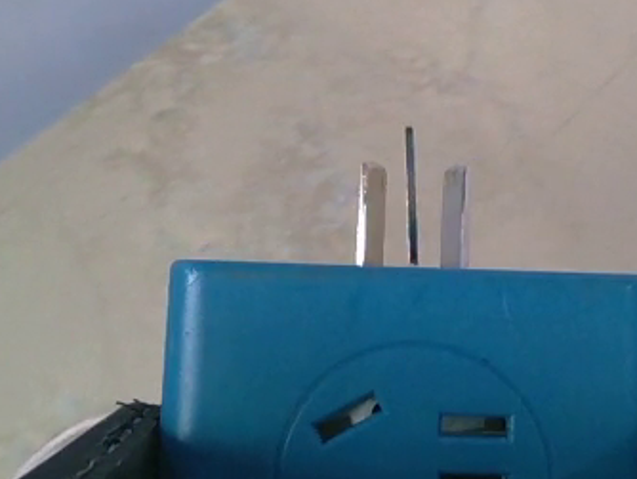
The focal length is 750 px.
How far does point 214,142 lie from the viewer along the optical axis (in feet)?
1.56

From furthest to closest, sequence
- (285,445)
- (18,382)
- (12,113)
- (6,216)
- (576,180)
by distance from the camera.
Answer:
(12,113) > (6,216) > (18,382) > (576,180) > (285,445)

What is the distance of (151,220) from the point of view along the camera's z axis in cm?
45.9

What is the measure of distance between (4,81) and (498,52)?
0.35 meters

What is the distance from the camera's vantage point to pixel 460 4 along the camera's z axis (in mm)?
464

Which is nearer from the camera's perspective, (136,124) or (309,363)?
(309,363)

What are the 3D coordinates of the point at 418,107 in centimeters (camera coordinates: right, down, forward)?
(5.9, -7.7, 43.2)

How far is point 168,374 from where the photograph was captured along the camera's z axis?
9.0 cm

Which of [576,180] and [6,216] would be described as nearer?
[576,180]

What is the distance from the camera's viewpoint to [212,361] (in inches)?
3.48

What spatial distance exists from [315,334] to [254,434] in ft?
0.04

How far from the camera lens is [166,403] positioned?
9.0 centimetres

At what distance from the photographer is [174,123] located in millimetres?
496

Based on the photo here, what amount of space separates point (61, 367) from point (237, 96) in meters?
0.19

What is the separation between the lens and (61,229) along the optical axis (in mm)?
481

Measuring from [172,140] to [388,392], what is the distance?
42.4 cm

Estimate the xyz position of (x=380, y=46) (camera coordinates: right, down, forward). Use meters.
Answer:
(0.040, -0.123, 0.469)

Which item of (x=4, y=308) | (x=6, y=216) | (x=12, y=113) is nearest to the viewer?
(x=4, y=308)

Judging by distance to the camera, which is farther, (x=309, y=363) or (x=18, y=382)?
(x=18, y=382)

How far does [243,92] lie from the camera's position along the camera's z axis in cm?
49.0

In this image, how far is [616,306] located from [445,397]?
22 millimetres

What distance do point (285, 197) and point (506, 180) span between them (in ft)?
0.42

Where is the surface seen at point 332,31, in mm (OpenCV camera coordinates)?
(10, -138, 492)
